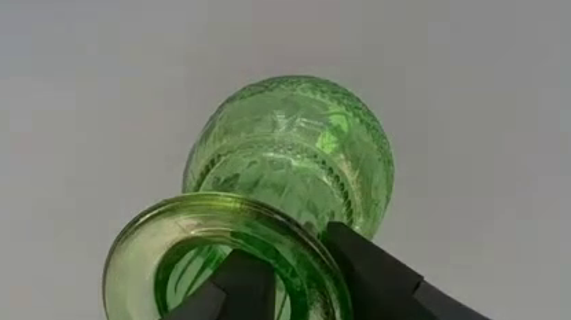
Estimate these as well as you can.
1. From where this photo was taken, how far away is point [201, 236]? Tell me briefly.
From where the picture was taken, point [201, 236] is about 8.7 centimetres away.
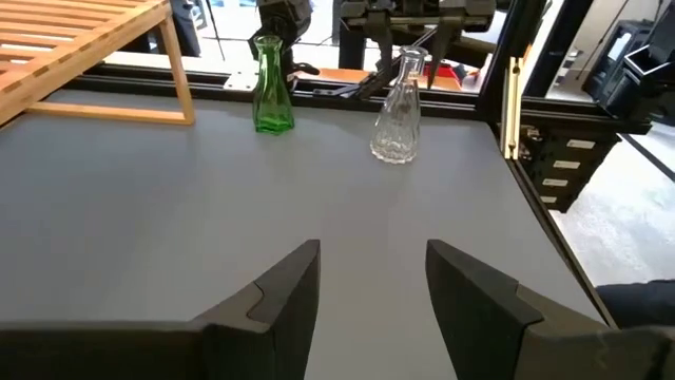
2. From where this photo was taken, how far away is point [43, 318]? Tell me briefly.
From where the picture was taken, point [43, 318] is about 27.8 centimetres away.
